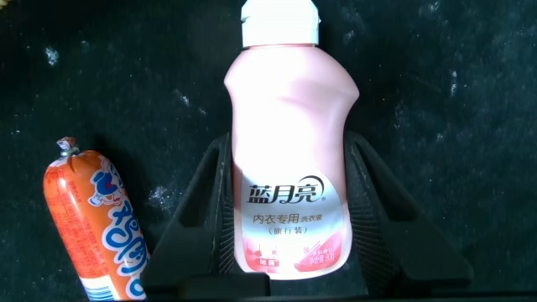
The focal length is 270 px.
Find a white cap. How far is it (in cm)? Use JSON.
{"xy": [280, 21], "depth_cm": 9.2}
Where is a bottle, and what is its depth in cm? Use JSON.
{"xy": [291, 87], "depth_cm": 9.2}
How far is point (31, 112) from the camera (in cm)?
11.7
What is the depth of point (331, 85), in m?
0.095
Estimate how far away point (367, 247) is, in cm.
8.5
